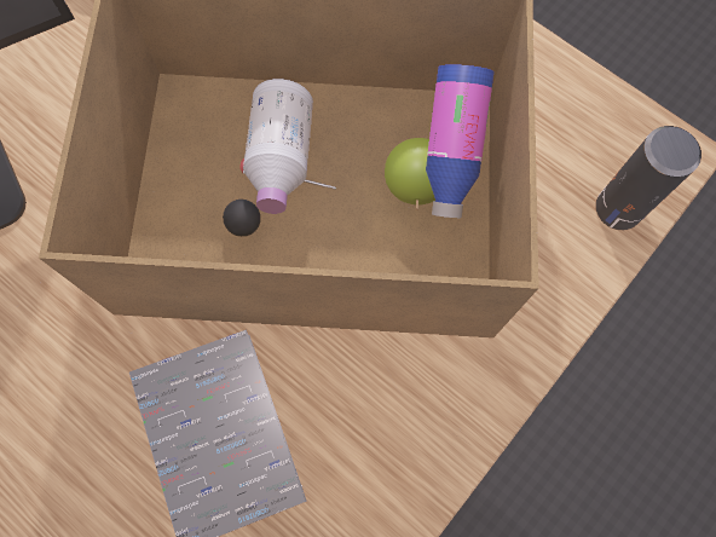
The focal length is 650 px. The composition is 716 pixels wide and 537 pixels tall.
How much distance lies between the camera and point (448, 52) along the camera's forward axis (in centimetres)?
70.6

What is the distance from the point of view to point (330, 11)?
2.162ft

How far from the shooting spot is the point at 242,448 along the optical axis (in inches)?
24.13

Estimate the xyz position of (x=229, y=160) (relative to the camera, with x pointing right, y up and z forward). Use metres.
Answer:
(-0.146, 0.122, 0.737)

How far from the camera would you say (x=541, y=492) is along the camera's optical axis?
4.899 feet

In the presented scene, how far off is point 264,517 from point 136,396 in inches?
6.79

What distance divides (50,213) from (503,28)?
465 millimetres

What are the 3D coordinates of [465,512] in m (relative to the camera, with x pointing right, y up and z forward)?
(0.249, -0.569, 1.477)

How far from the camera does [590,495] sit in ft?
4.897

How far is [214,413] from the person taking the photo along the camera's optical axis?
624 mm

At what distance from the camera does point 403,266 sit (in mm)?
696

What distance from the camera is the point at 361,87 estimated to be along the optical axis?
2.529 ft

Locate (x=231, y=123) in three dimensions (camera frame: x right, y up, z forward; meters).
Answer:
(-0.145, 0.165, 0.753)

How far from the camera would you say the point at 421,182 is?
0.662 metres
